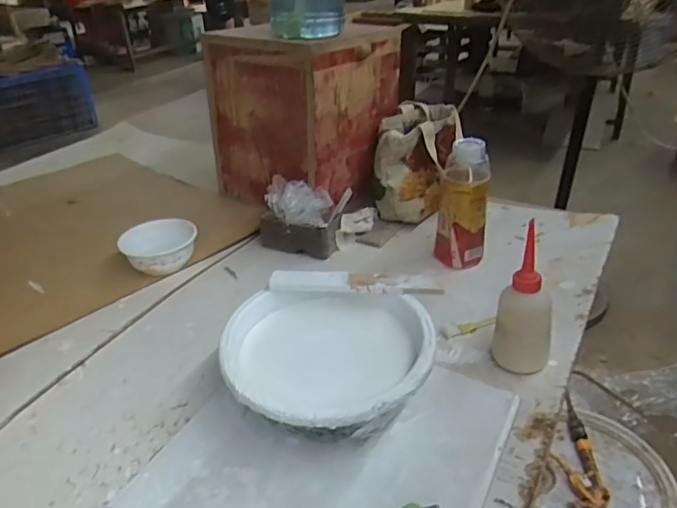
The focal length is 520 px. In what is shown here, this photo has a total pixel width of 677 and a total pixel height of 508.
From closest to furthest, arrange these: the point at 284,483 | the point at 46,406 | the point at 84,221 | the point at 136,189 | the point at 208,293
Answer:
the point at 284,483 → the point at 46,406 → the point at 208,293 → the point at 84,221 → the point at 136,189

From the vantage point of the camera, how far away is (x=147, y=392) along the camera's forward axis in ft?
1.973

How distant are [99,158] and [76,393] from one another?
2.677ft

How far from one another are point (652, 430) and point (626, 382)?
0.206 metres

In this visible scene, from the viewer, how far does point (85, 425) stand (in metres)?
0.561

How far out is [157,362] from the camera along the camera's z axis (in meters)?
0.641

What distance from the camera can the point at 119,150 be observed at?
1.313 m

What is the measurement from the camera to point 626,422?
4.310ft

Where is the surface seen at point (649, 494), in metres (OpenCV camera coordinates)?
(0.525, 0.407, 0.900)

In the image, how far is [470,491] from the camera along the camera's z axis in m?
0.473

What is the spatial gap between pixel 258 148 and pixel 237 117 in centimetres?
6.5

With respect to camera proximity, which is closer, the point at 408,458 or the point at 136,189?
the point at 408,458

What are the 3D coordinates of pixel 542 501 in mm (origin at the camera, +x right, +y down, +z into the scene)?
(349, 426, 907)

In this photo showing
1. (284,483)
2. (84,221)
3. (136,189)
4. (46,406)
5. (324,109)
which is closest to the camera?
(284,483)

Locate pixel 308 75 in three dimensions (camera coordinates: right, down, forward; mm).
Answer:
(-46, -268, 791)

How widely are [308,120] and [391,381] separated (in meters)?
0.457

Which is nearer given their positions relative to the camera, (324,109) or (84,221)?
(324,109)

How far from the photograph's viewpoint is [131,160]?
1235mm

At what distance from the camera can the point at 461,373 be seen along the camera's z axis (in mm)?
605

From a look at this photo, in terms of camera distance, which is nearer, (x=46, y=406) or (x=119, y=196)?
(x=46, y=406)

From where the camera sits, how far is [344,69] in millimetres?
839

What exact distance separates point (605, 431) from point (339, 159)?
710 millimetres

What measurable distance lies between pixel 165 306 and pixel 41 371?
0.560ft
